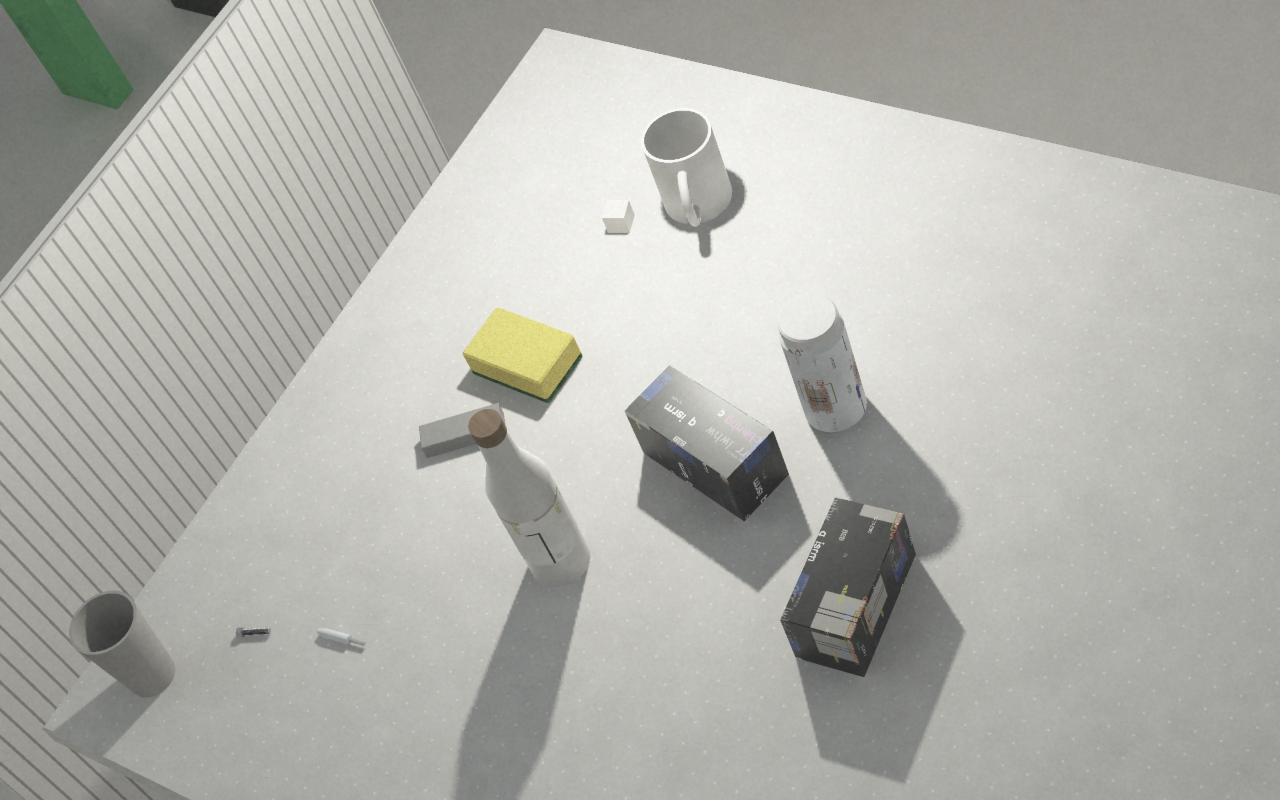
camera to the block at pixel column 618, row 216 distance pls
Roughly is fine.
Approximately 7 feet.
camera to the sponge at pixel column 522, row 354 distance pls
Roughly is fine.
Approximately 7 feet.
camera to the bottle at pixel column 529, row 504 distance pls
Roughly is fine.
Approximately 6 feet.
